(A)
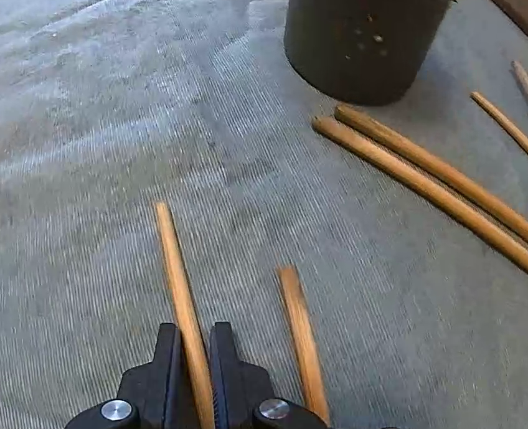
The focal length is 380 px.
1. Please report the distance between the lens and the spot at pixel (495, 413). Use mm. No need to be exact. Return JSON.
{"answer_mm": 116}
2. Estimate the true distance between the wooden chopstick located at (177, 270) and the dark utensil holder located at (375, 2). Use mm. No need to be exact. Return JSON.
{"answer_mm": 127}
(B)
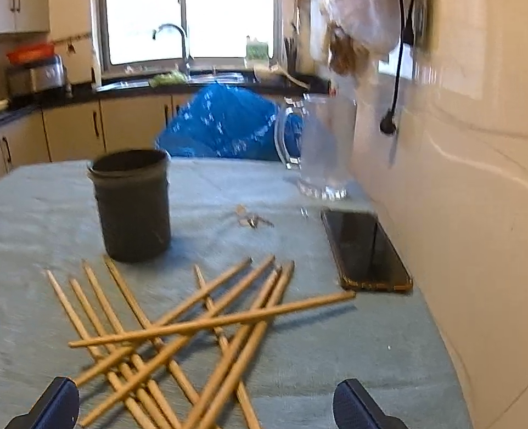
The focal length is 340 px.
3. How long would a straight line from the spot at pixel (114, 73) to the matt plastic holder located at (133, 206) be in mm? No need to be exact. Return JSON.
{"answer_mm": 2035}
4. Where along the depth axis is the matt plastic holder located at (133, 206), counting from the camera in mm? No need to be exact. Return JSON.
{"answer_mm": 297}
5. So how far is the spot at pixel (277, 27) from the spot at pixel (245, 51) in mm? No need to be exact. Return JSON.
{"answer_mm": 246}
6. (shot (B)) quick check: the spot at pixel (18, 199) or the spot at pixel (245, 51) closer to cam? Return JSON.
{"answer": "spot at pixel (18, 199)"}
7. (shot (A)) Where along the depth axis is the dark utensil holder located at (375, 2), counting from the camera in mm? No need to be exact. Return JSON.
{"answer_mm": 129}
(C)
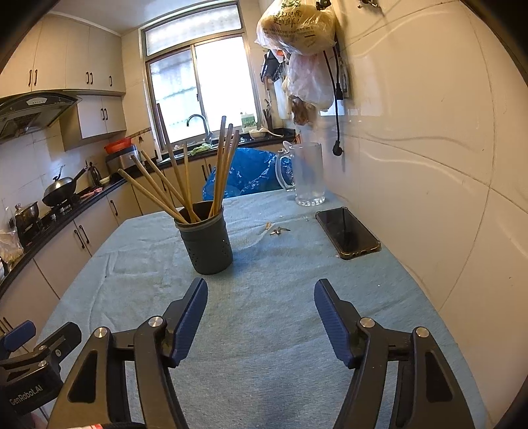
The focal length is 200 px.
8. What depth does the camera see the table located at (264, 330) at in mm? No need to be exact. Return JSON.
{"answer_mm": 216}
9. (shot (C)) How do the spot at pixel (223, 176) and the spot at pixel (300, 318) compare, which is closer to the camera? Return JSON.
{"answer": "spot at pixel (300, 318)"}
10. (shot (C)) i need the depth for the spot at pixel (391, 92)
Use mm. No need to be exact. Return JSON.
{"answer_mm": 294}
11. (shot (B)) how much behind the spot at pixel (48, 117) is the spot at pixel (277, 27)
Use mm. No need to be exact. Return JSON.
{"answer_mm": 382}
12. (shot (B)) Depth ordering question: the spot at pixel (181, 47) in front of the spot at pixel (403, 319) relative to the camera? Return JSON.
{"answer": false}
